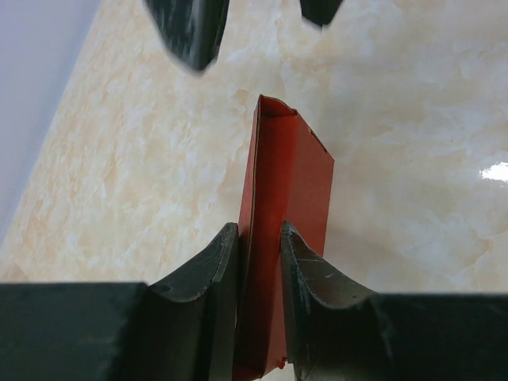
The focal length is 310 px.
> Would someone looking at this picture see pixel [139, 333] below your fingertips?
Yes
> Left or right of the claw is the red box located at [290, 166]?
right
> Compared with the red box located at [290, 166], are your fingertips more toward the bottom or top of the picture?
Bottom
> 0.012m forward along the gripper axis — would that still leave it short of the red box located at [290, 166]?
Yes
